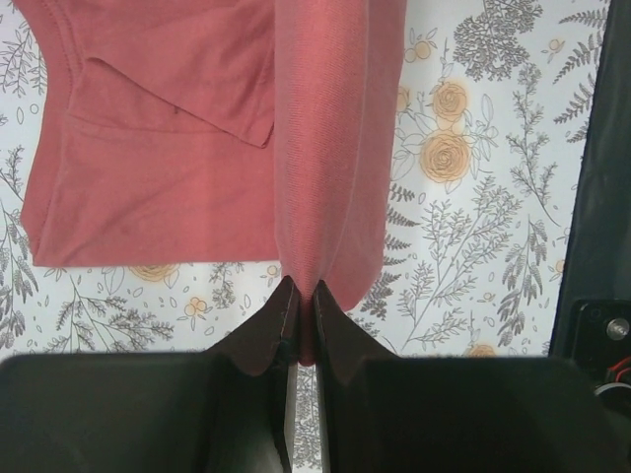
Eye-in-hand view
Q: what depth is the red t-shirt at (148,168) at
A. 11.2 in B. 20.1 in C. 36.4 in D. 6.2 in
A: A.
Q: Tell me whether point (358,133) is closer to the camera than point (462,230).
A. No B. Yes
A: B.
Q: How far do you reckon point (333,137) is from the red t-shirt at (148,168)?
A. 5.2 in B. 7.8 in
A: B.
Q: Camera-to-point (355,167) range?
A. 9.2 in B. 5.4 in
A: B.
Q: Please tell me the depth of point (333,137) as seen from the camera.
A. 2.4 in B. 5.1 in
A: B.
